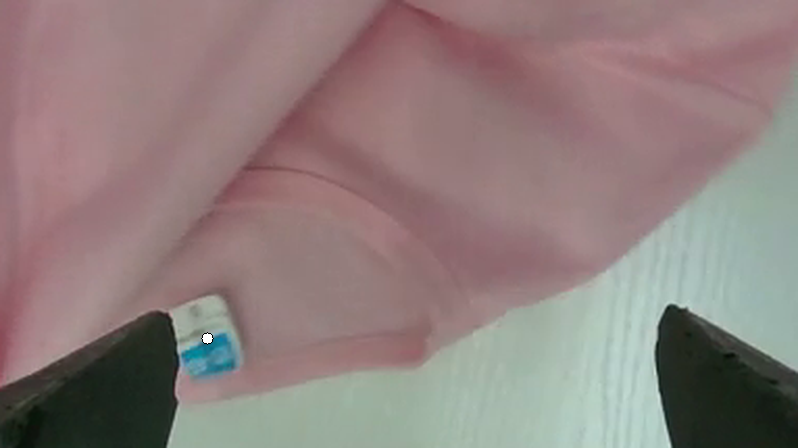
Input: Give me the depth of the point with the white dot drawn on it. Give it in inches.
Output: 11.7 inches
